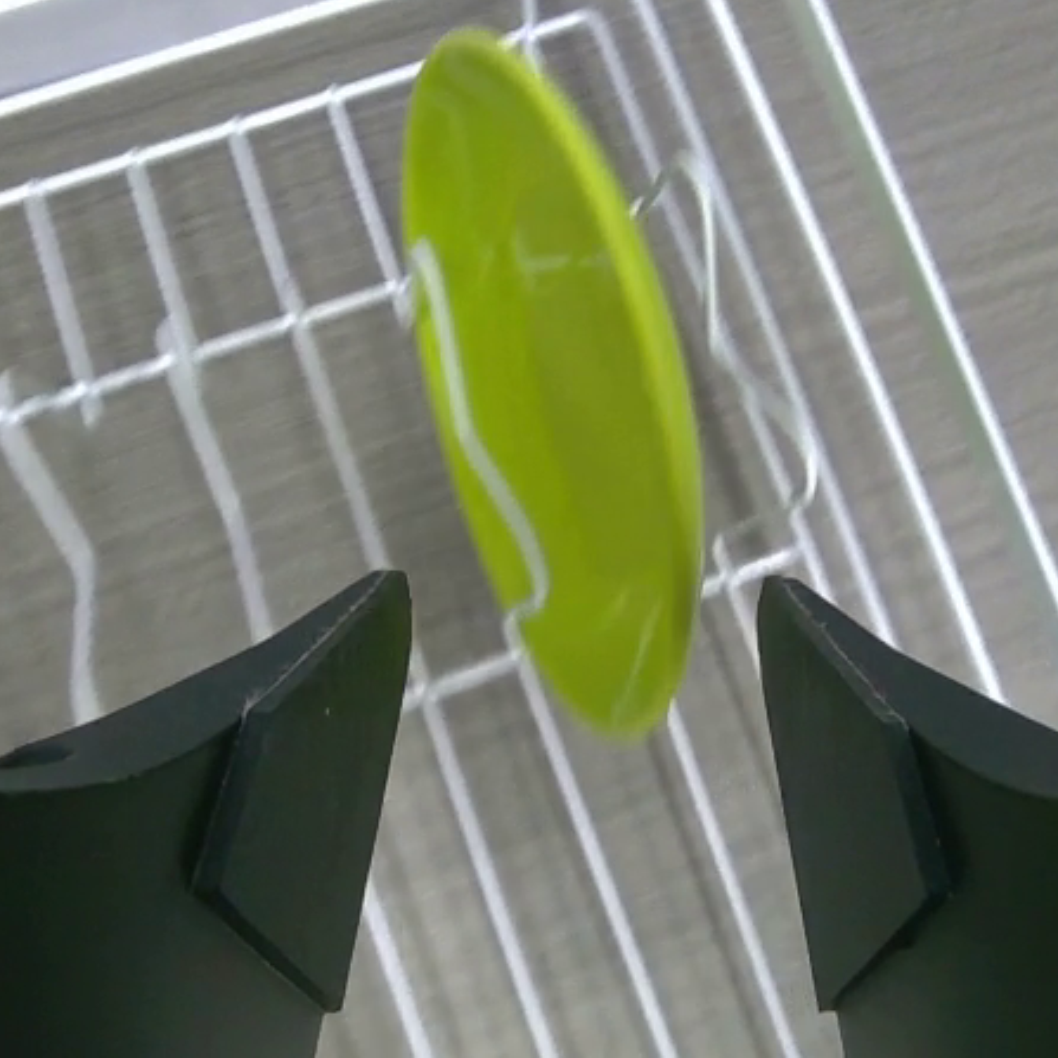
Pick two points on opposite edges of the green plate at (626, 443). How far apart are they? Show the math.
True size ≈ 13.3 cm
Opposite edges: (469, 31), (643, 729)
Apparent size = √((643 - 469)² + (729 - 31)²) = 719 px
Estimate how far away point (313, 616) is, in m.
0.12
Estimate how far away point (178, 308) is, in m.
0.28
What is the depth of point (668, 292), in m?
0.29
